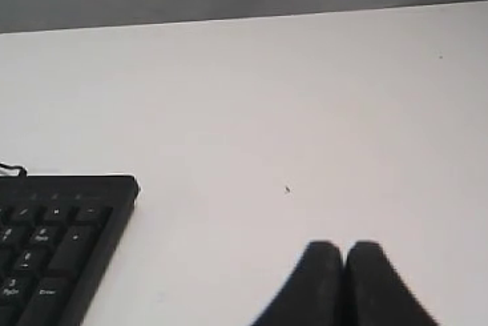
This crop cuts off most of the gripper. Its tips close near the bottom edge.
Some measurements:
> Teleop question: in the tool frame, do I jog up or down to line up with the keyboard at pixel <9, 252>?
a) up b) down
b
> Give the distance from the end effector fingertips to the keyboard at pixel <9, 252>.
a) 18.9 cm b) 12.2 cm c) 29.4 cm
c
